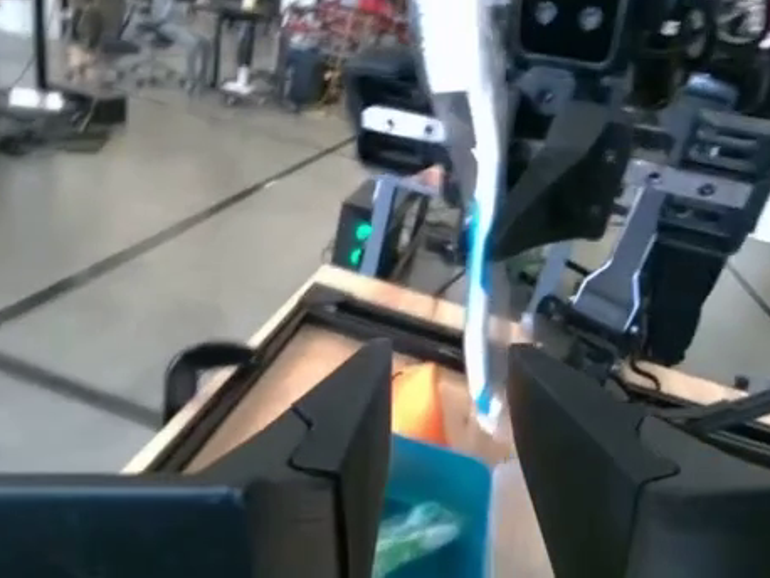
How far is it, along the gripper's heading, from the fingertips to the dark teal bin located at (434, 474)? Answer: 287 mm.
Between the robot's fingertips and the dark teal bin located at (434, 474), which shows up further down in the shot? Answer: The dark teal bin located at (434, 474).
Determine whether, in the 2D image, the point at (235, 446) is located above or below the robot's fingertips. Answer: Below.
